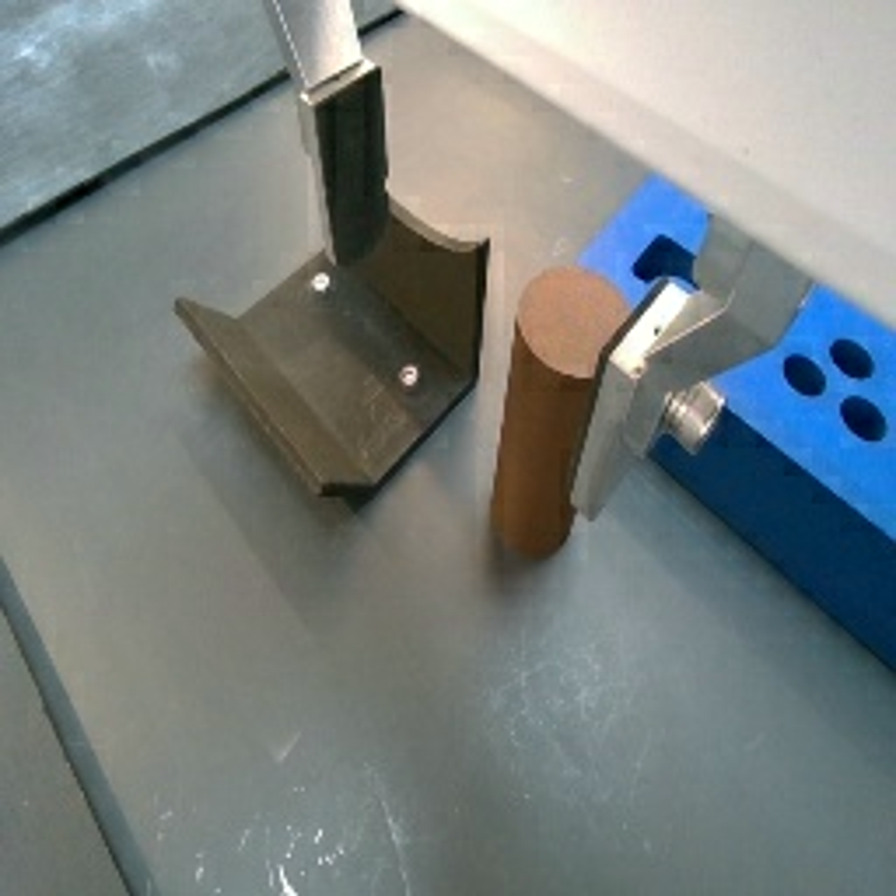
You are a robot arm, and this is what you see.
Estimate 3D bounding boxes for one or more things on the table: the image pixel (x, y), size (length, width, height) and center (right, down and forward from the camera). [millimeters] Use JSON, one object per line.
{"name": "brown cylinder", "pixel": [565, 316], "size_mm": [37, 35, 100], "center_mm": [40, -4, 226]}
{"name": "black metal bracket", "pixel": [348, 369], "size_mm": [116, 104, 62], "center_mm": [-61, -45, 275]}

